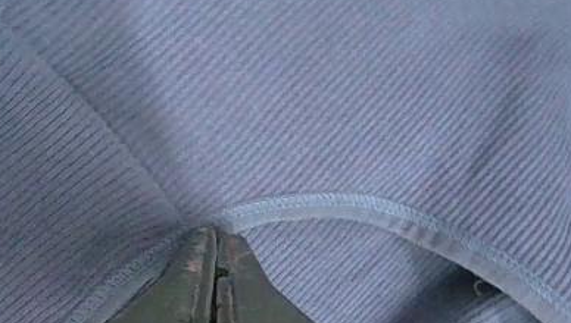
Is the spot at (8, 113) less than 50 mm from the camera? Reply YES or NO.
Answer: NO
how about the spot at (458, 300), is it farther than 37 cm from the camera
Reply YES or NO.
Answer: NO
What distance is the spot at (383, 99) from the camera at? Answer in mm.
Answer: 160 mm.
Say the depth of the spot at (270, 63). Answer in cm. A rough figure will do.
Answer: The camera is 15 cm from the spot at (270, 63).
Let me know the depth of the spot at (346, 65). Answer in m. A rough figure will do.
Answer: It's about 0.15 m away.
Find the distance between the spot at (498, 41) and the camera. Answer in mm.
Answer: About 171 mm from the camera.
